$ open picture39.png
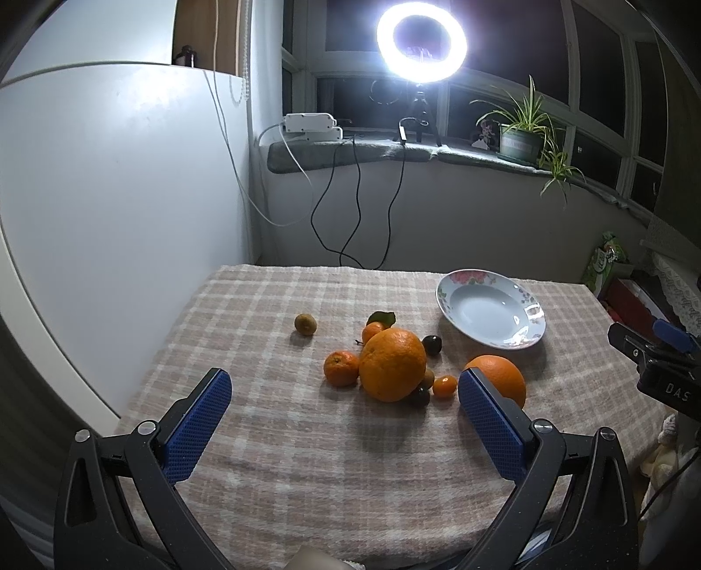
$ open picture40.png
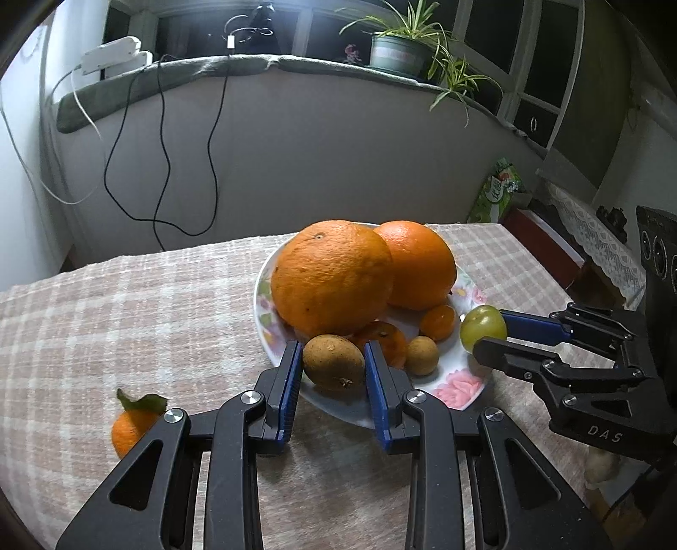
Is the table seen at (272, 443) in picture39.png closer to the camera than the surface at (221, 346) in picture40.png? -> no
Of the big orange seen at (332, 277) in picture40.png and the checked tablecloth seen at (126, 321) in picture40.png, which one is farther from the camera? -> the checked tablecloth
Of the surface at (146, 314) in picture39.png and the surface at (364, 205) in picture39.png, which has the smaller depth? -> the surface at (146, 314) in picture39.png
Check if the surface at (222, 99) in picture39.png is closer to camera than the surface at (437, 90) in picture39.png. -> yes
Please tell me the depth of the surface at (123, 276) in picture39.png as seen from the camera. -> 0.253 m
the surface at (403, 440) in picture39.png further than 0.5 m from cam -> no
